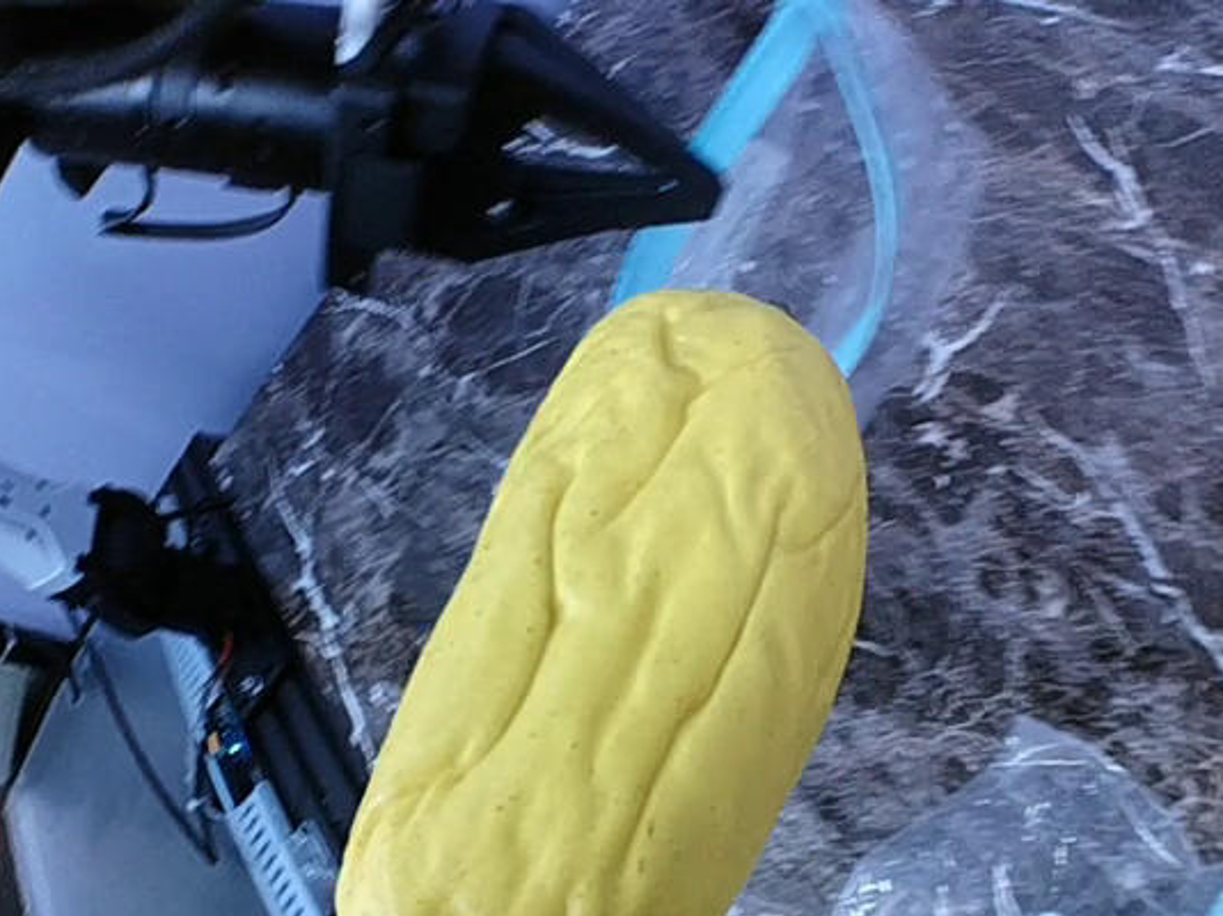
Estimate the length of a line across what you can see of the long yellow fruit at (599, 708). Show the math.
Real span ≈ 4.4 cm
Endpoints: (435, 633), (787, 794)
Span in pixels = √((787 − 435)² + (794 − 633)²) = 387 px
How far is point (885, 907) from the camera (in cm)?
26.4
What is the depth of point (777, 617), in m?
0.081
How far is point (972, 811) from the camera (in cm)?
25.7
